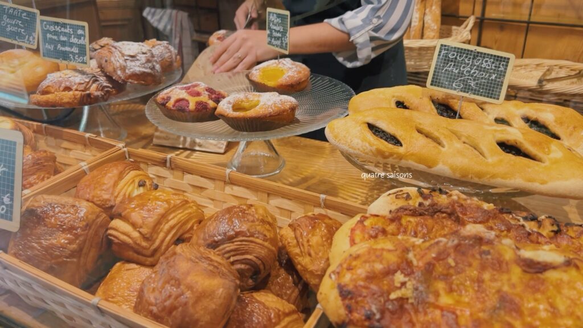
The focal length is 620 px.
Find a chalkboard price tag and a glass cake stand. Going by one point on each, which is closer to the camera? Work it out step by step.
Chalkboard price tag: at (471, 71), depth ≈ 78.0 cm
Glass cake stand: at (259, 143), depth ≈ 98.0 cm
Depths: 78.0 < 98.0
Answer: chalkboard price tag
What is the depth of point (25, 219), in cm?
68.2
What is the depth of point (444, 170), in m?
0.74
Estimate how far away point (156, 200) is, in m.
0.70
